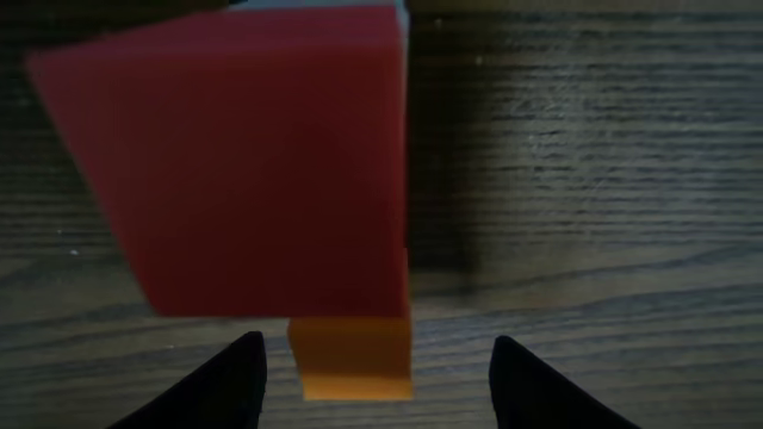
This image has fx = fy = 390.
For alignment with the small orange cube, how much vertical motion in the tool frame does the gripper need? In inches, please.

0.5 up

